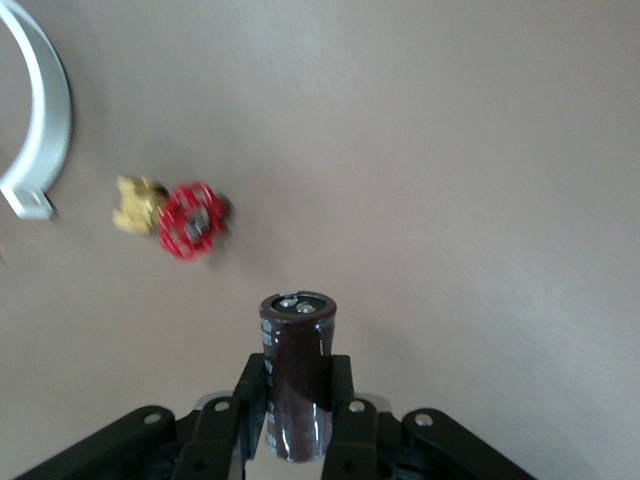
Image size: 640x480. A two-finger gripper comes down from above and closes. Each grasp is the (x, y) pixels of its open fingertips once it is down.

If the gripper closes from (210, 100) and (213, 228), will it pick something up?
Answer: No

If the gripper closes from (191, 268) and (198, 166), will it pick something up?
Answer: Yes

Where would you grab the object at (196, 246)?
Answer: [[158, 213], [239, 227]]

